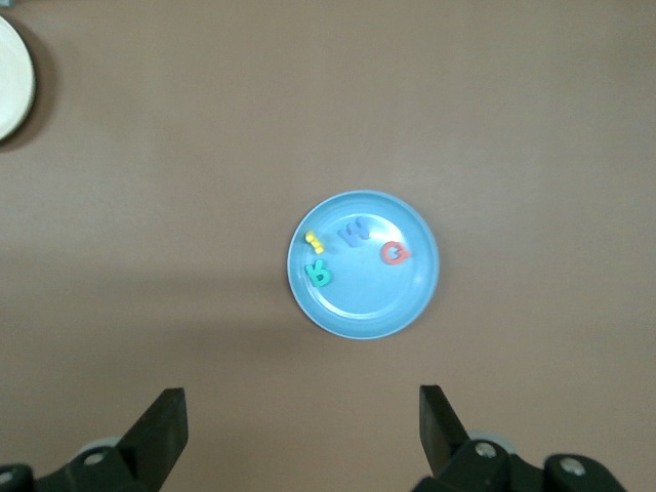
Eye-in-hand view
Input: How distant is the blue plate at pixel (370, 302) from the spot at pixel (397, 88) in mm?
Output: 295 millimetres
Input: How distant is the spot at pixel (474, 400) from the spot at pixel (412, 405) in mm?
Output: 85 millimetres
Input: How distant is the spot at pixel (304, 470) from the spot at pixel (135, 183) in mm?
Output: 476 millimetres
